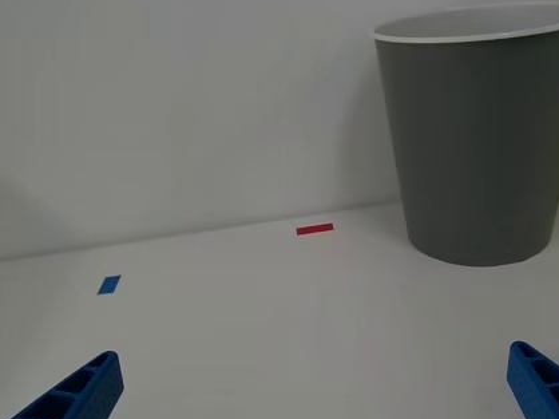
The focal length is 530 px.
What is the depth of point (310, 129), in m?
0.643
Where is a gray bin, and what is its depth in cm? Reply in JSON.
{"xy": [480, 125], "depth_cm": 45.4}
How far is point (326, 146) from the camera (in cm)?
65.6
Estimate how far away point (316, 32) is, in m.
0.594
